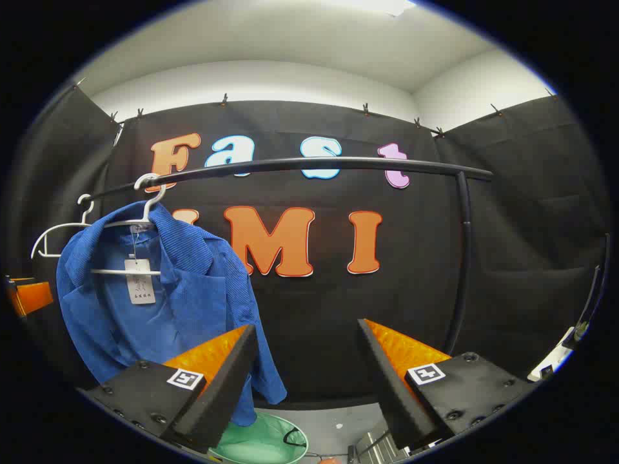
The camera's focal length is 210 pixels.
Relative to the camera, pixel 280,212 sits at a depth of 859 mm.
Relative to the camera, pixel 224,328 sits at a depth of 333 mm.
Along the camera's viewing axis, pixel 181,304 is 287 mm out.
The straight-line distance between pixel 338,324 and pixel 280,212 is 630 mm.
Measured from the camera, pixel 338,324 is 855 mm away.
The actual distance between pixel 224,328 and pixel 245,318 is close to 57 mm.
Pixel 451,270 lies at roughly 945 mm from the camera.
